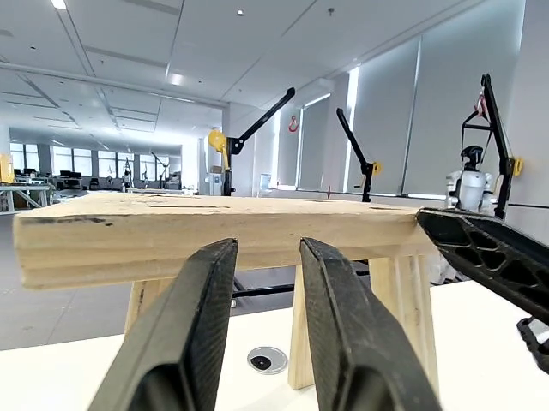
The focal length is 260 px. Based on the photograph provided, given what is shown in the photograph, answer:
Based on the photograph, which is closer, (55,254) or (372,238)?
(55,254)

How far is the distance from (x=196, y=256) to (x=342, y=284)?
4.5 cm

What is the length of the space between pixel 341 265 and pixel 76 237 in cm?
8.5

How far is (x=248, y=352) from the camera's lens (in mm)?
369

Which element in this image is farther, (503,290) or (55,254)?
(503,290)

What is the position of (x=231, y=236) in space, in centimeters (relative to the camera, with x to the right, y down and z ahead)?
(-1.9, 0.5, 11.2)

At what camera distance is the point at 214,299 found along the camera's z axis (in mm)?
70

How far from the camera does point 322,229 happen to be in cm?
13.5

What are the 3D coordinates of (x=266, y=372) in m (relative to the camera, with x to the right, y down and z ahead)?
(-0.010, 0.190, 0.335)

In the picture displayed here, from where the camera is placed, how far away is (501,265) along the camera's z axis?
0.448 ft

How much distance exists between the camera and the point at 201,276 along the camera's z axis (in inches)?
2.74

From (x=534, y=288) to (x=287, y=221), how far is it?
0.424 ft

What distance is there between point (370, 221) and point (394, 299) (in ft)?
0.233

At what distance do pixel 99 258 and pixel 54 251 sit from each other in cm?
1.2

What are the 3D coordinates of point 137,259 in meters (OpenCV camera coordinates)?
(-0.050, 0.013, 0.096)

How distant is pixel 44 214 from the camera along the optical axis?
8.2cm

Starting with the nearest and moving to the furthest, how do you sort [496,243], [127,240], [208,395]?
[208,395]
[127,240]
[496,243]

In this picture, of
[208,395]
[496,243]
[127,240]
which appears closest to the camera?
[208,395]

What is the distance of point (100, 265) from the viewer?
3.59 inches

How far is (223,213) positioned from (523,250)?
0.499 feet

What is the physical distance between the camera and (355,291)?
65mm

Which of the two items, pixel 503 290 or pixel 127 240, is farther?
pixel 503 290

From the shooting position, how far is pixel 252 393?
30.0 cm
